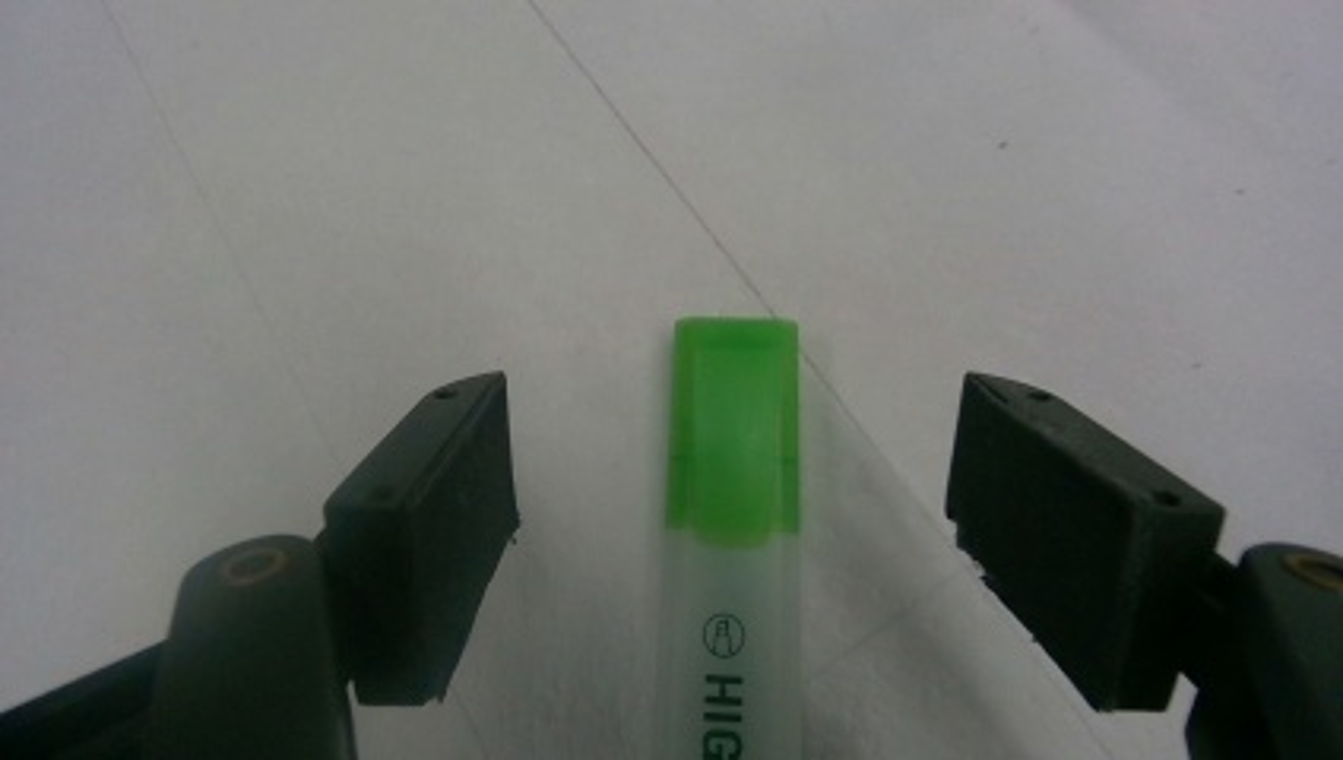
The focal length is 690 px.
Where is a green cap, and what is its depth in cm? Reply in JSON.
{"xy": [733, 381], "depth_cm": 12.5}
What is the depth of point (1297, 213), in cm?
14.0
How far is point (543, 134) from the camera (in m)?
0.159
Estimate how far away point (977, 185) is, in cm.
14.7
